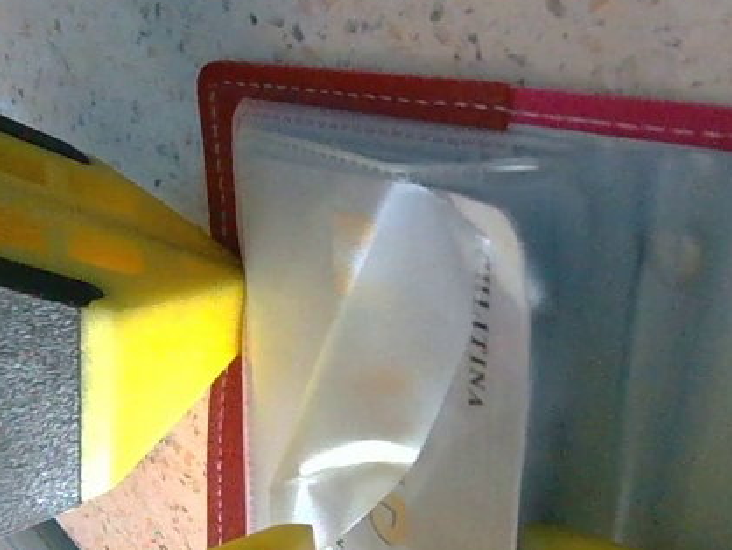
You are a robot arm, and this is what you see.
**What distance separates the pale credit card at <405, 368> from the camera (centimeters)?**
9.3

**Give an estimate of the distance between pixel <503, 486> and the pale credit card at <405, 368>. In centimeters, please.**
2.0

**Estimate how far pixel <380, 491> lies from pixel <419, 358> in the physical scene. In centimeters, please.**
2.3

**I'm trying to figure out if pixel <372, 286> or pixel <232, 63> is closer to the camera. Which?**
pixel <372, 286>

